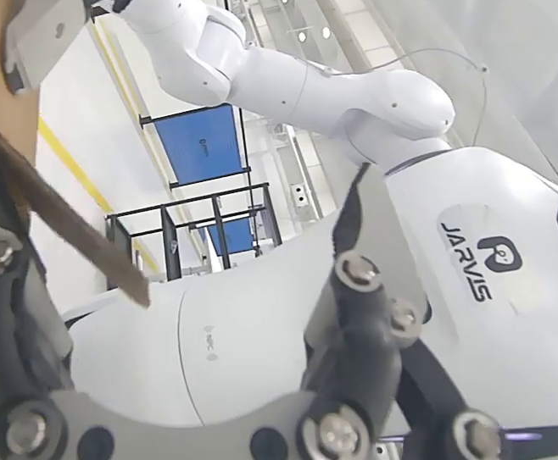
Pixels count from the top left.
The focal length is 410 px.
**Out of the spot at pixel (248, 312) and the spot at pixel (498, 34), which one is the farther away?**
I'd go with the spot at pixel (498, 34).

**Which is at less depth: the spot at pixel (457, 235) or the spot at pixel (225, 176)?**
I'd say the spot at pixel (457, 235).

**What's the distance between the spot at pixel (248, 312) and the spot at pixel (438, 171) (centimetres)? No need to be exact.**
Estimated: 26 cm.

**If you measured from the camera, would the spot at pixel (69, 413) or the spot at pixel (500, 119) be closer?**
The spot at pixel (69, 413), it seems.

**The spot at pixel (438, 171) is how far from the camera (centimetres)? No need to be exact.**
Depth: 46 cm.

